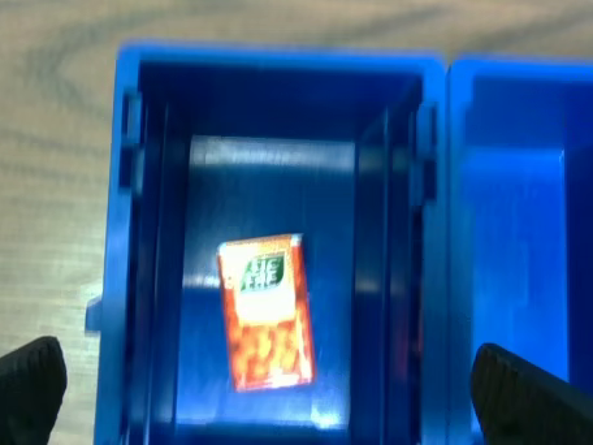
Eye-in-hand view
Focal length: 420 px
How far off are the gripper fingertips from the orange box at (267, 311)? Approx. 7.6cm.
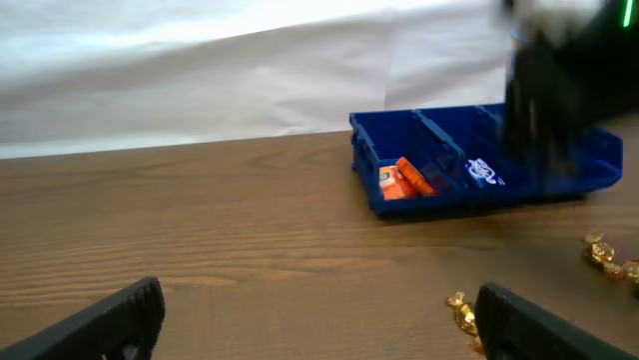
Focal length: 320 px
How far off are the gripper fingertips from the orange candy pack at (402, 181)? Approx. 33.2cm.
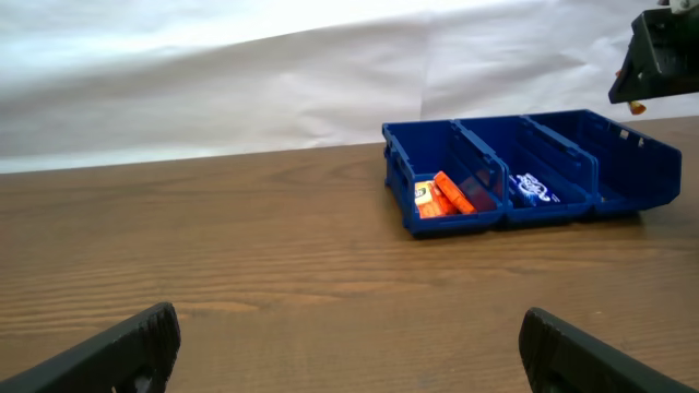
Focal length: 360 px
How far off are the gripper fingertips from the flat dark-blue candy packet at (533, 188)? Approx. 39.6cm.
